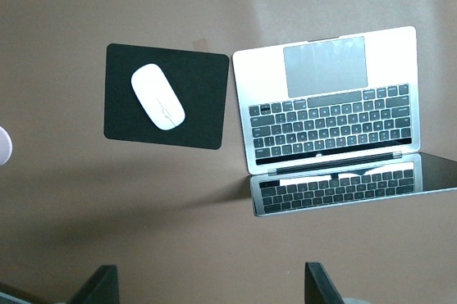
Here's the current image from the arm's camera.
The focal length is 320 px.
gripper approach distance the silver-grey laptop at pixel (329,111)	38.3 cm
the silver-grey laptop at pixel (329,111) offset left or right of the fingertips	right 17.2 cm
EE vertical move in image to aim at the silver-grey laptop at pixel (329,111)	up
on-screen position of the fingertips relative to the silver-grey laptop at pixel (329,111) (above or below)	below
